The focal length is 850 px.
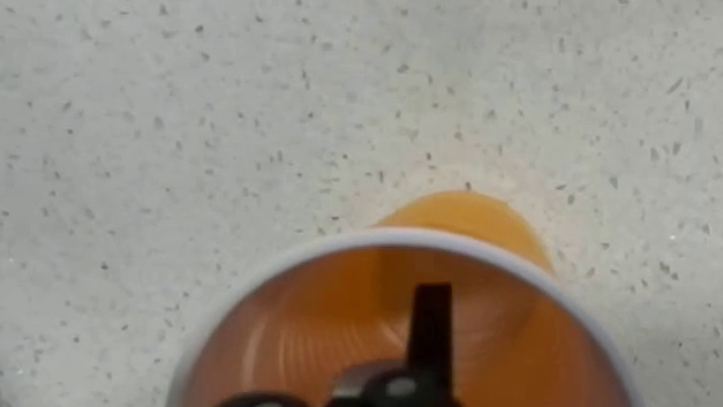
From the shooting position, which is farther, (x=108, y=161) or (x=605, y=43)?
(x=108, y=161)

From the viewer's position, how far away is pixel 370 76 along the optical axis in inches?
10.23

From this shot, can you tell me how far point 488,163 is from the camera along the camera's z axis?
0.843ft

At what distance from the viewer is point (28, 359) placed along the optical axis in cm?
29.8

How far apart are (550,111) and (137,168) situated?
5.19 inches

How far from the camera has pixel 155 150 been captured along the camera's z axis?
0.912 ft

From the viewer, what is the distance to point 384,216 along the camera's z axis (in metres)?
0.266

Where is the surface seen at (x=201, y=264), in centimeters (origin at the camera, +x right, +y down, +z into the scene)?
(-5.1, 2.0, 28.2)

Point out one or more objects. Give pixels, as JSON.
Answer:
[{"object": "cup", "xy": [557, 372]}]

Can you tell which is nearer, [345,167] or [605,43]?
[605,43]

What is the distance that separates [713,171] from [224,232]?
0.504 feet

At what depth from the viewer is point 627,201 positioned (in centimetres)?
25.0

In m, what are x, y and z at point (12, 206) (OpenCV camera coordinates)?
(-0.112, 0.002, 0.290)

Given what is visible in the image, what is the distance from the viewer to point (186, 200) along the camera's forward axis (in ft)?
0.915

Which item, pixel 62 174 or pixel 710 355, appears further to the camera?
pixel 62 174

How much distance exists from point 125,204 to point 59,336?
0.052 m

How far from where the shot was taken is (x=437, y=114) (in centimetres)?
25.8

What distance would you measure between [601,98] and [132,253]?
6.22 inches
